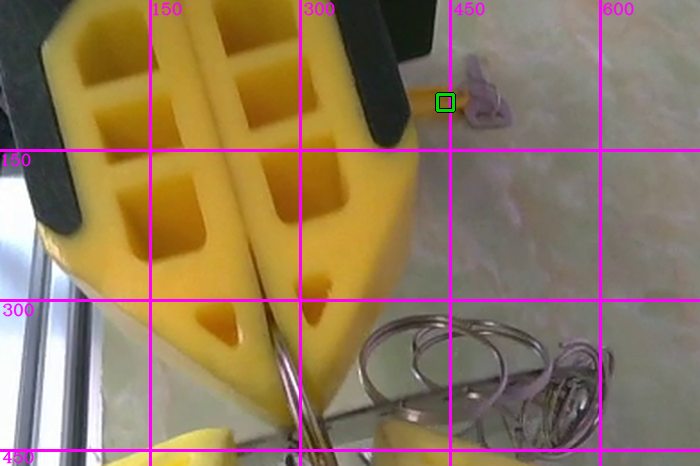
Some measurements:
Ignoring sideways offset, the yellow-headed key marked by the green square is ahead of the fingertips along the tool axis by 278 mm.
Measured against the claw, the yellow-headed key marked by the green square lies right.
